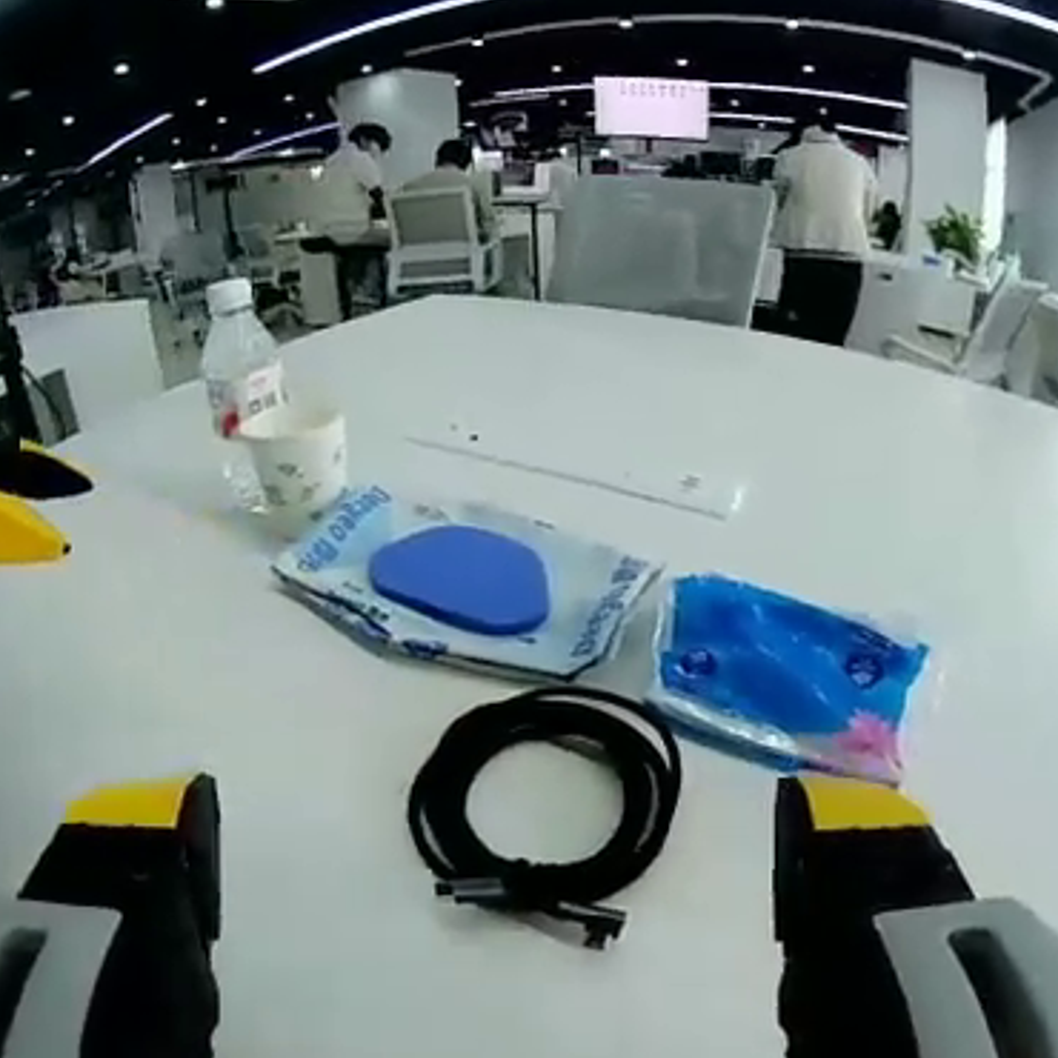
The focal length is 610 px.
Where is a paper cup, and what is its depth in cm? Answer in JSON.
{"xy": [295, 444], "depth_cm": 38.3}
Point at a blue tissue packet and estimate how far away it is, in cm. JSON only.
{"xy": [790, 681], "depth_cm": 24.4}
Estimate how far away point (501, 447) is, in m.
0.537
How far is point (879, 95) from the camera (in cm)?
363.0
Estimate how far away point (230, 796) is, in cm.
24.1
